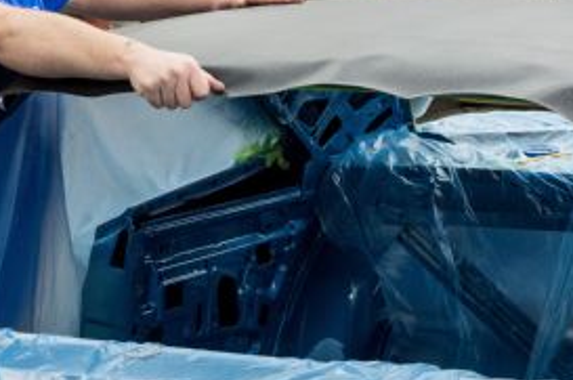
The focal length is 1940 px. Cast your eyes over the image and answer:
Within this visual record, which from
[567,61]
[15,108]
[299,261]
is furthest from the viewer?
[299,261]

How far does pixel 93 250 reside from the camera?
310cm

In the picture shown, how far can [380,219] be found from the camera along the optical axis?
132 inches

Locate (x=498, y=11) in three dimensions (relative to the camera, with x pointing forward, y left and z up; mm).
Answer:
(2988, -329, 277)

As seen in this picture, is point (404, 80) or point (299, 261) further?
point (299, 261)

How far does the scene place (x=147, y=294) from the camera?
126 inches

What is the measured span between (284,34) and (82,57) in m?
0.33

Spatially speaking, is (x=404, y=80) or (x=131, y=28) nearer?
(x=404, y=80)

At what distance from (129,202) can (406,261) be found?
0.50 metres

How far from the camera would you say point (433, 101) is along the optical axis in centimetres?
354

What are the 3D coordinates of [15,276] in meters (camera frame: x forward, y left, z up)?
(3.01, 0.42, -0.13)

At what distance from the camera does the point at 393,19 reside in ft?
9.52

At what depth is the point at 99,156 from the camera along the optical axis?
9.98ft

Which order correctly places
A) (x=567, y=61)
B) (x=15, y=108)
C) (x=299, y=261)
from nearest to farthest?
(x=567, y=61) → (x=15, y=108) → (x=299, y=261)

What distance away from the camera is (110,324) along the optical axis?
317 centimetres

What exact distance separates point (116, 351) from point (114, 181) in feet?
2.22

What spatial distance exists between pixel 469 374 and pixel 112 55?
25.8 inches

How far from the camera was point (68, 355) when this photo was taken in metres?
2.43

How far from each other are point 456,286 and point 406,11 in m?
0.49

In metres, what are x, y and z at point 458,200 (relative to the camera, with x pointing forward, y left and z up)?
(3.33, -0.30, -0.02)

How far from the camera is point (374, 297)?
337 centimetres

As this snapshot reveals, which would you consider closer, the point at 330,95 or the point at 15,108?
the point at 15,108

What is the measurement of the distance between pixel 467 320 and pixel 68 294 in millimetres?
658
